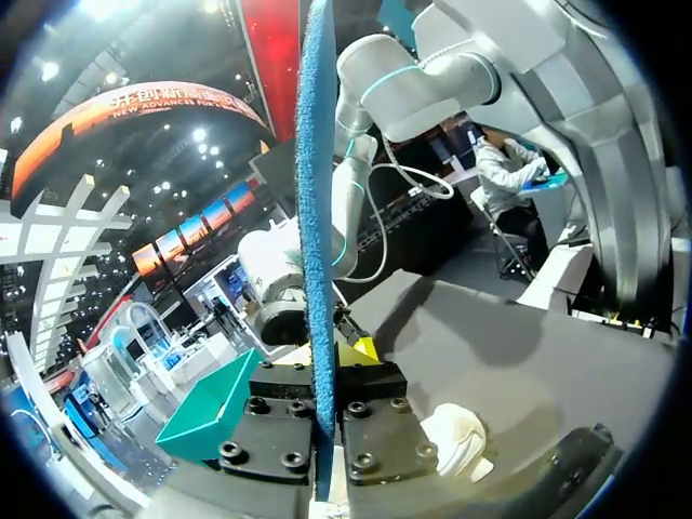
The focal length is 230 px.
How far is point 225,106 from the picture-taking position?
3689 millimetres

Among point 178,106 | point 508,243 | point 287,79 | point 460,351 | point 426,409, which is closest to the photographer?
point 426,409

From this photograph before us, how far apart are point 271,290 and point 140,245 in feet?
25.03

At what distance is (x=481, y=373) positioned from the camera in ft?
0.91

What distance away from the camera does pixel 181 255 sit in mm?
5546

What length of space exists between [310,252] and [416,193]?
110.45 inches

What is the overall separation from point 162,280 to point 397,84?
732.6cm

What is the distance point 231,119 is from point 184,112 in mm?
1269

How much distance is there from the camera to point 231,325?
527.9 centimetres

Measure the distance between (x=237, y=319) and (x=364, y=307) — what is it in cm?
518.5

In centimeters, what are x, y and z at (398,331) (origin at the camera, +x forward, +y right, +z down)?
(56.3, 16.2, 19.3)

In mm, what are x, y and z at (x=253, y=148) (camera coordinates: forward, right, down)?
(5637, -2336, -3070)

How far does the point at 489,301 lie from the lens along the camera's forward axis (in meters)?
0.42

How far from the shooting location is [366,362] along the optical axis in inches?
3.64

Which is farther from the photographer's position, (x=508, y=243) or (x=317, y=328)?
(x=508, y=243)

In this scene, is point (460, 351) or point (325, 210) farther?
point (460, 351)

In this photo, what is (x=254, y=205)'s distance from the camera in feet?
19.69

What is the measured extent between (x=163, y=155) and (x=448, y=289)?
6.09 m

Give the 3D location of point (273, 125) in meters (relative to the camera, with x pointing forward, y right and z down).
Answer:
(4.752, -1.540, -3.196)

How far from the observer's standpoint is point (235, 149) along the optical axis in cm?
530.3

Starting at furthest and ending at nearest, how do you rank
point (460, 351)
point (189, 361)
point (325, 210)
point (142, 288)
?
point (142, 288) → point (189, 361) → point (460, 351) → point (325, 210)

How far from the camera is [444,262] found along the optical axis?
244.7 cm

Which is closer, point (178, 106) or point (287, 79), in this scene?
point (178, 106)
